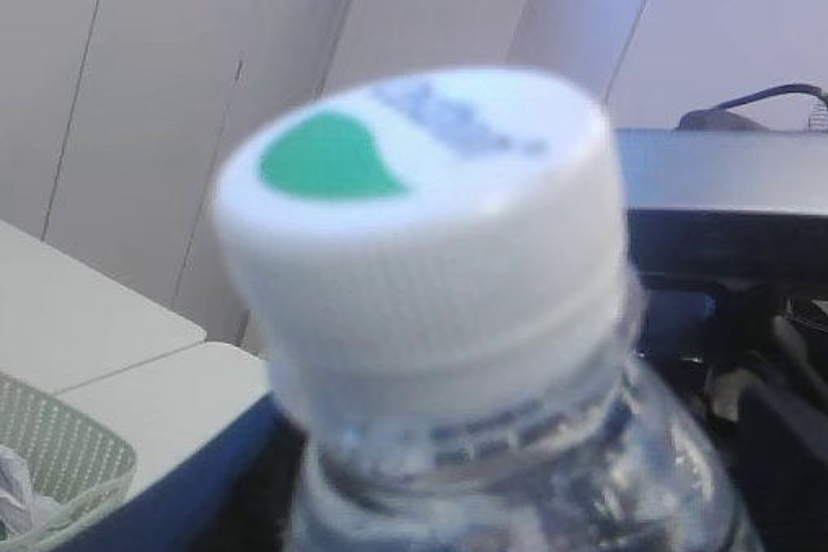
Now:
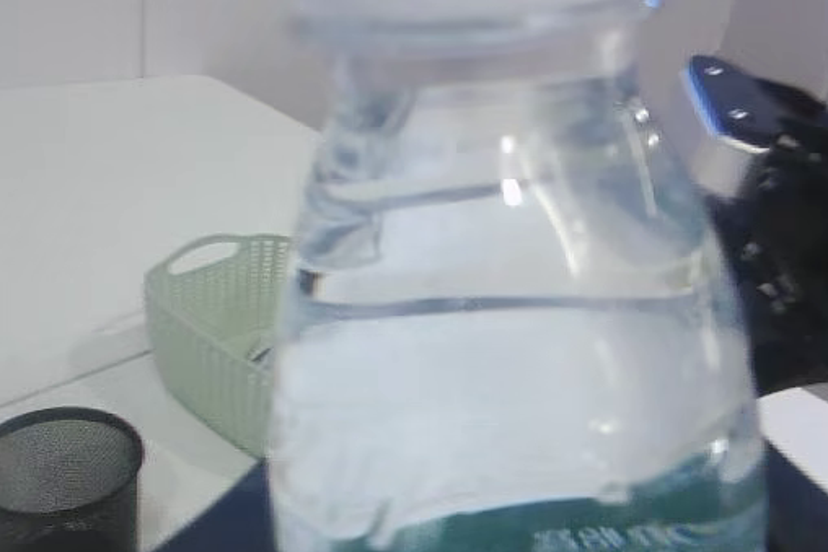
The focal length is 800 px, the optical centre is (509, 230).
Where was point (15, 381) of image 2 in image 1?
out of view
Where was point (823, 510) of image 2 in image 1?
on the gripper
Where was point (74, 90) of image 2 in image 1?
out of view
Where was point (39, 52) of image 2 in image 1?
out of view
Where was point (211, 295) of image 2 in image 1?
out of view
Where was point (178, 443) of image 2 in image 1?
out of view
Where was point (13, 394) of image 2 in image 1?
out of view
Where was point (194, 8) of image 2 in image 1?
out of view
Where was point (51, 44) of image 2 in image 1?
out of view
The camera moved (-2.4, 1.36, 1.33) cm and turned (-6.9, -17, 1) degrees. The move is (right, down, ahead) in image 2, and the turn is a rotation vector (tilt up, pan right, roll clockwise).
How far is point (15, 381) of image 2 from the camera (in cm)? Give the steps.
Match in image 1: out of view, so can't triangulate
Depth by eye: about 60.6 cm
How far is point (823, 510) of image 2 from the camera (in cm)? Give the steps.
Match in image 1: it moves with the camera, so can't triangulate
Depth by eye: about 8.4 cm
